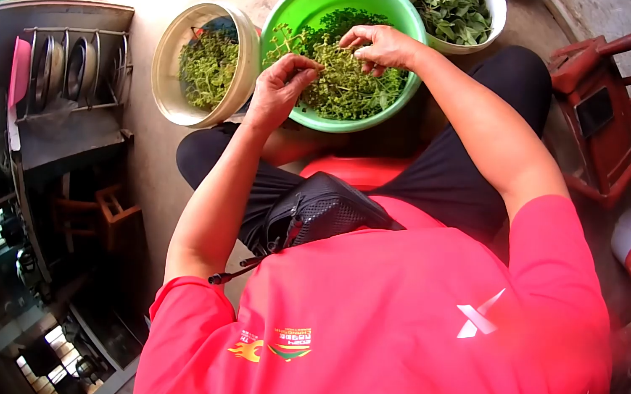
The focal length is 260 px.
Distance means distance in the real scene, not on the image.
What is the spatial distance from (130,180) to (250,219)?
115.3 centimetres

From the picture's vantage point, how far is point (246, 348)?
0.18 metres

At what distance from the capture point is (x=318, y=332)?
0.18 metres

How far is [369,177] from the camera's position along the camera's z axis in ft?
1.70

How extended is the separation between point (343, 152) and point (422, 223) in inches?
15.81

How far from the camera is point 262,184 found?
1.558 ft

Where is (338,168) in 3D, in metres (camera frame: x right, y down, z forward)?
(0.052, -0.063, 0.581)

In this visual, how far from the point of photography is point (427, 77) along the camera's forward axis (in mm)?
293

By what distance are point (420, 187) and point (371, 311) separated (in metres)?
0.23

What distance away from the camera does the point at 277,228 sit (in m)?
0.35

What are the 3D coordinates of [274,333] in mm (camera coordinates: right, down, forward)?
(-33, 108, 181)

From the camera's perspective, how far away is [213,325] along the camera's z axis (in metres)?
0.20

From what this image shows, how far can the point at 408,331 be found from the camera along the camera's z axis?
166 mm

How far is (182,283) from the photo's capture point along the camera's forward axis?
0.25 meters

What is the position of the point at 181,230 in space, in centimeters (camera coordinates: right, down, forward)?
(-17.8, 4.6, 30.7)
